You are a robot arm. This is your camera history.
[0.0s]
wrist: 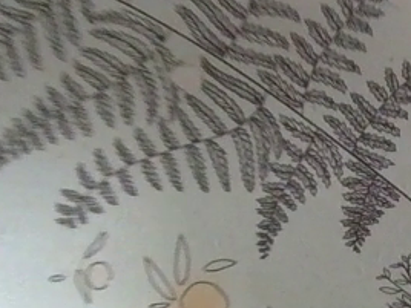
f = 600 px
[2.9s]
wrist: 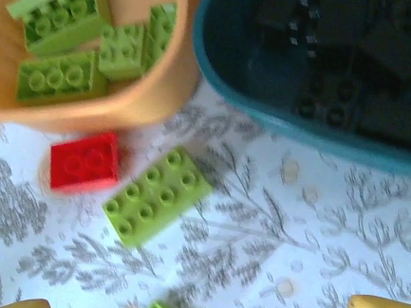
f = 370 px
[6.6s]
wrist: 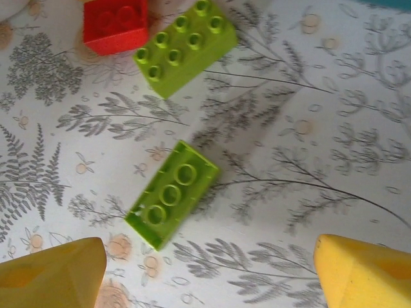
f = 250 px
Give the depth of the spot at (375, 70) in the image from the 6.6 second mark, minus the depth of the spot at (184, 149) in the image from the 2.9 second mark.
-4.0 inches

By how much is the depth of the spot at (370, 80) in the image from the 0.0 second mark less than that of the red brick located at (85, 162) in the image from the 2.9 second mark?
4.7 inches

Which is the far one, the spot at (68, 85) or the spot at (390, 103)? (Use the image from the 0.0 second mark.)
the spot at (68, 85)

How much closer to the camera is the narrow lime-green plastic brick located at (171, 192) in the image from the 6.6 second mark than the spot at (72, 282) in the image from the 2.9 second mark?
3.3 inches

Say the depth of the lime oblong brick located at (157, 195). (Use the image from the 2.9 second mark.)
8.7 inches

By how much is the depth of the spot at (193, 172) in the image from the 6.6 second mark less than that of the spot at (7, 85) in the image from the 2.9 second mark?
4.5 inches

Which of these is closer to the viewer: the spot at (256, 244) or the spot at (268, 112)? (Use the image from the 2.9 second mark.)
the spot at (268, 112)

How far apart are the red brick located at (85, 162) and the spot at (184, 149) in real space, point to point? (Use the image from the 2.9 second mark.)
2.6 inches

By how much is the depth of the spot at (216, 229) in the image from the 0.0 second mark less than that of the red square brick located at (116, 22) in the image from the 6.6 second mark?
1.7 inches

